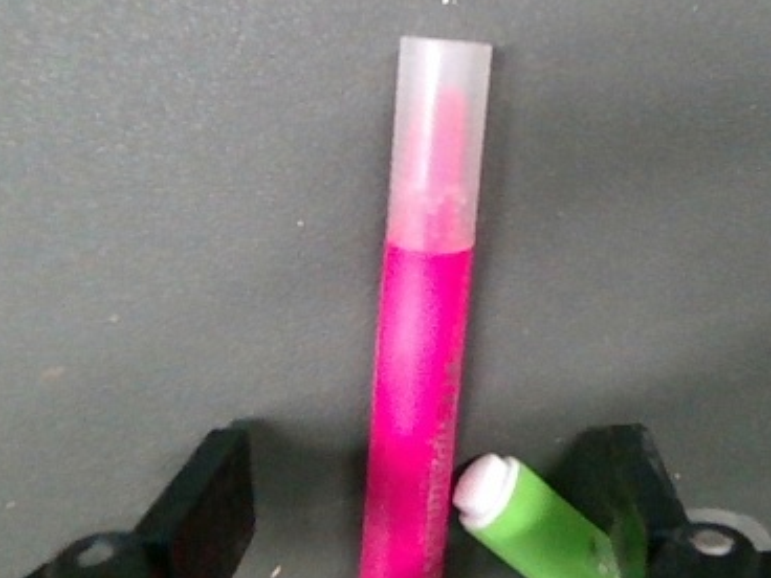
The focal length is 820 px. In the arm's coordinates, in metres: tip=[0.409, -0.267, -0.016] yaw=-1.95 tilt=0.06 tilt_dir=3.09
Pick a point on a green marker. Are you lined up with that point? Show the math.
Green marker: at (549, 532)
Spot straight below the gripper: (431, 495)
Offset right in the image ≈ 0.023 m
Offset up in the image ≈ -0.001 m
Image right, in the arm's axes = (cos(yaw), sin(yaw)) = (cos(-1.95), sin(-1.95)) = (-0.370, -0.929)
Image up, in the arm's axes = (-sin(yaw), cos(yaw)) = (0.929, -0.370)
Move = offset right · image right + offset up · image up = 0.023 · (-0.370, -0.929) + (-0.001) · (0.929, -0.370) = (-0.009, -0.021) m
Target = tip + move = (0.409, -0.267) + (-0.009, -0.021) = (0.400, -0.288) m
Distance to move = √((-0.009)² + (-0.021)²) = 0.023 m
Lined up (within 0.02 m)? 0.023 ≥ 0.02, so no
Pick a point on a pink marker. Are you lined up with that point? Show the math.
Pink marker: at (424, 371)
Spot straight below the gripper: (431, 495)
Offset right in the image ≈ 0.001 m
Offset up in the image ≈ 0.034 m
Image right, in the arm's axes = (cos(yaw), sin(yaw)) = (cos(-1.95), sin(-1.95)) = (-0.370, -0.929)
Image up, in the arm's axes = (-sin(yaw), cos(yaw)) = (0.929, -0.370)
Move = offset right · image right + offset up · image up = 0.001 · (-0.370, -0.929) + 0.034 · (0.929, -0.370) = (0.031, -0.014) m
Target = tip + move = (0.409, -0.267) + (0.031, -0.014) = (0.440, -0.281) m
Distance to move = √(0.031² + (-0.014)²) = 0.034 m
Lined up (within 0.02 m)? 0.034 ≥ 0.02, so no
